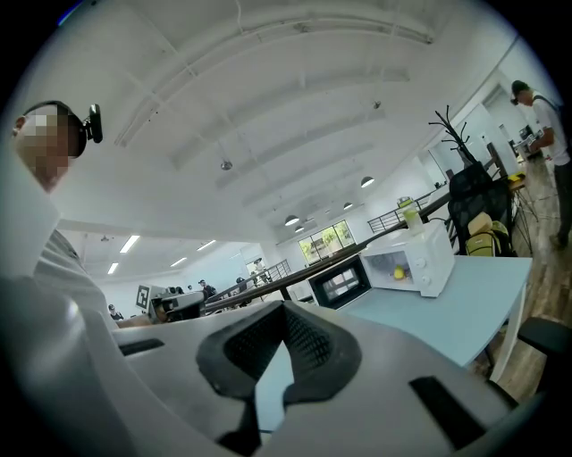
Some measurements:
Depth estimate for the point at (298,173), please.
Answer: Looks like 423.5 centimetres.
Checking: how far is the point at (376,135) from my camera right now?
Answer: I'd say 347.0 centimetres.
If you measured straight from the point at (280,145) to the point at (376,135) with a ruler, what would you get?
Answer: Just about 346.9 centimetres.
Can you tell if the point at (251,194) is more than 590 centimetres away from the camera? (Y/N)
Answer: N
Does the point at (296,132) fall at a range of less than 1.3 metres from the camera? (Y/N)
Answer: N
